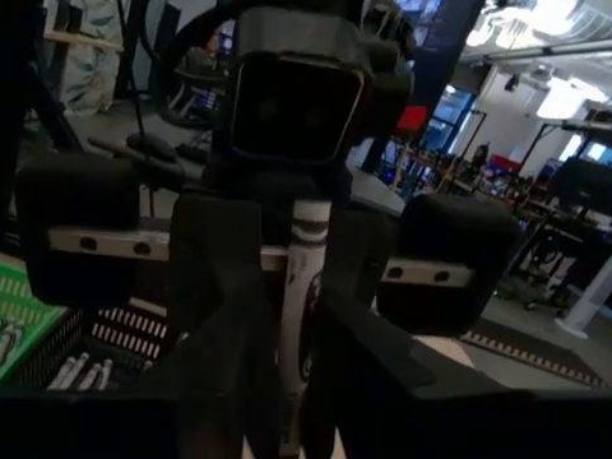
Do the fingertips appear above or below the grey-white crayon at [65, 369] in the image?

The fingertips appear above the grey-white crayon at [65, 369] in the image.

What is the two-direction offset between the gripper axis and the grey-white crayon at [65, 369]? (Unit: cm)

The gripper should go 17.9 centimetres to the left and 19.8 centimetres down.

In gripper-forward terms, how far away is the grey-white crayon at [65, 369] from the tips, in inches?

8.6 inches more.

